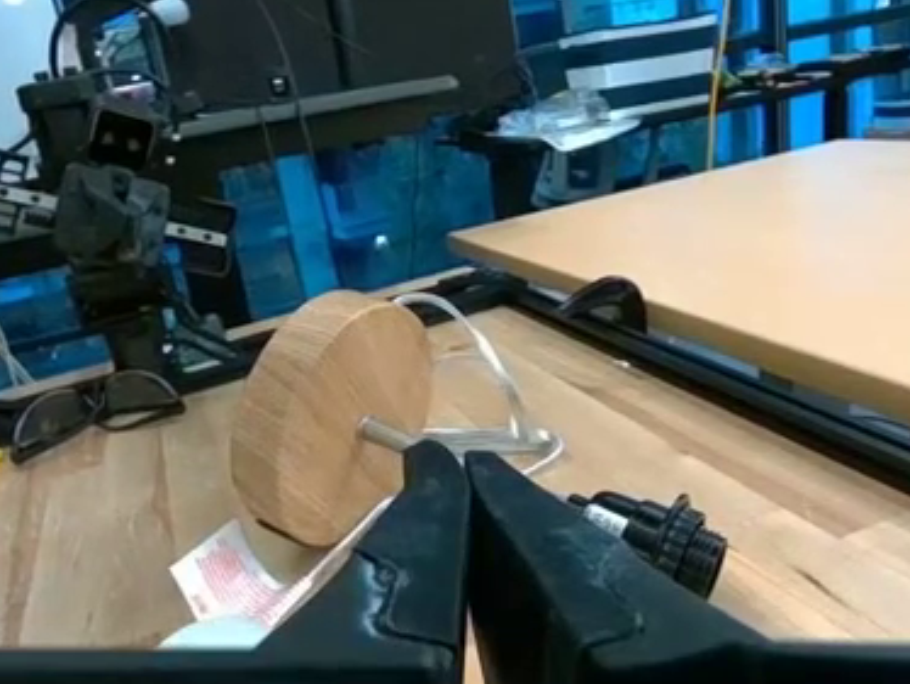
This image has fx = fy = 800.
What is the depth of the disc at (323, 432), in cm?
41.9
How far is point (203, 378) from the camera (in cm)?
74.3
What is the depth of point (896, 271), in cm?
68.0
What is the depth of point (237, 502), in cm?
52.7
